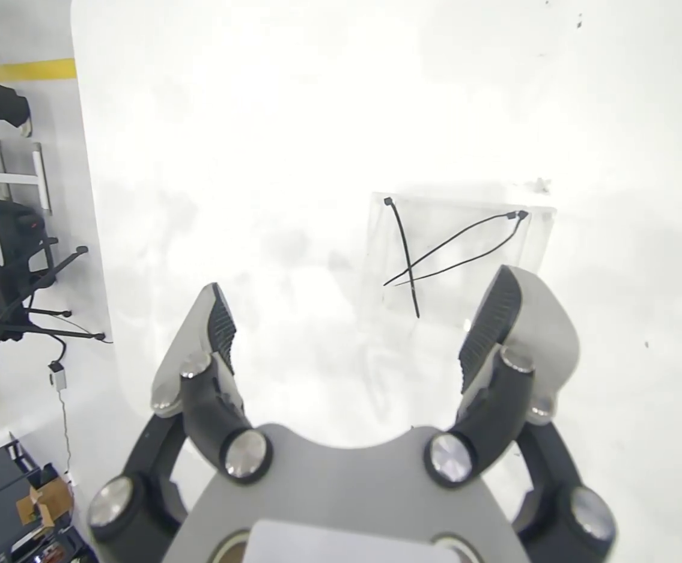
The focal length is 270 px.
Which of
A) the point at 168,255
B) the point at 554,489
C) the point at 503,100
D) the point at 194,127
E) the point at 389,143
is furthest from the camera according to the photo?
the point at 168,255

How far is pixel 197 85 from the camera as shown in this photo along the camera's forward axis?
0.821 ft

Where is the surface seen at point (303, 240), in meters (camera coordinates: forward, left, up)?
(0.233, 0.032, 0.037)

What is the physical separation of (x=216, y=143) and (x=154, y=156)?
97 mm

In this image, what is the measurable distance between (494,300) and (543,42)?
154 millimetres

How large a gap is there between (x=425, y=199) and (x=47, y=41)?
261.6 centimetres

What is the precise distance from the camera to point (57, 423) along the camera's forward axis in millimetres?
2879

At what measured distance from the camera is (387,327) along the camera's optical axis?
216 millimetres

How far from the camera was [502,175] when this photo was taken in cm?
15.6

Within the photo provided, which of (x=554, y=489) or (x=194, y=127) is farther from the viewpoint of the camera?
(x=194, y=127)

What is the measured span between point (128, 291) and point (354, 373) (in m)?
0.335

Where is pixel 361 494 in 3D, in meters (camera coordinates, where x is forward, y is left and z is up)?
(0.056, -0.004, -0.042)

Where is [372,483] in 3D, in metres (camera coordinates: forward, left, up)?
(0.057, -0.007, -0.041)

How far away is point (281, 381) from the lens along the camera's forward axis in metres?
0.282

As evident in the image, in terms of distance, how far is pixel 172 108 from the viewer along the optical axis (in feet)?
0.888

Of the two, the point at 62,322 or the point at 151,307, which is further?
the point at 62,322

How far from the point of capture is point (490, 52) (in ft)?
0.475

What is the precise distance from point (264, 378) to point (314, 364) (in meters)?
0.069

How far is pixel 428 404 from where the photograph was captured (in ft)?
0.709

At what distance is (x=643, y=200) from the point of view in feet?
0.431

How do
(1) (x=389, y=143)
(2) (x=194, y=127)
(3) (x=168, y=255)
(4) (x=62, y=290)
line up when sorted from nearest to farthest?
(1) (x=389, y=143)
(2) (x=194, y=127)
(3) (x=168, y=255)
(4) (x=62, y=290)

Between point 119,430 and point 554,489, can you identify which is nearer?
point 554,489

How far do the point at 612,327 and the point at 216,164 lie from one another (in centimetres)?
33.2
